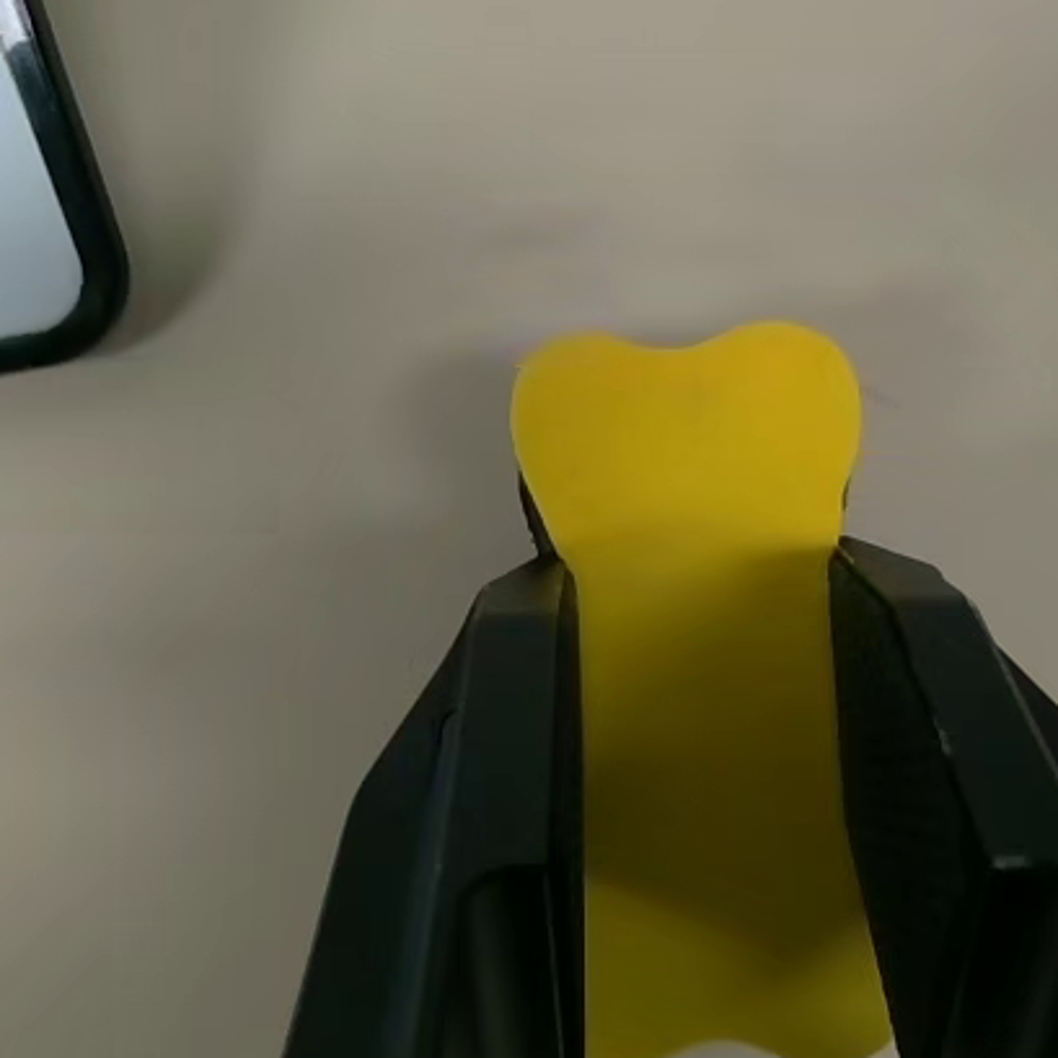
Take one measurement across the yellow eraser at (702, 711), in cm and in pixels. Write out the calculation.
True size ≈ 6.1 cm
Edges: (682, 346), (721, 1041)
Apparent size = √((721 − 682)² + (1041 − 346)²) = 696 px
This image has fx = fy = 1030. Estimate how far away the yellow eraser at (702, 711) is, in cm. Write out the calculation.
Depth = focal length × true size ÷ apparent size = 1030 × 6.1 ÷ 696 = 9.0 cm
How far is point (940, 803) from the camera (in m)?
0.07
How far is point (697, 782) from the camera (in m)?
0.09
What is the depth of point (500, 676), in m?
0.07
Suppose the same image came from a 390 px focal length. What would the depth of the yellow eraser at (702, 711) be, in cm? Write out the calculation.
Depth = focal length × true size ÷ apparent size = 390 × 6.1 ÷ 696 = 3.4 cm
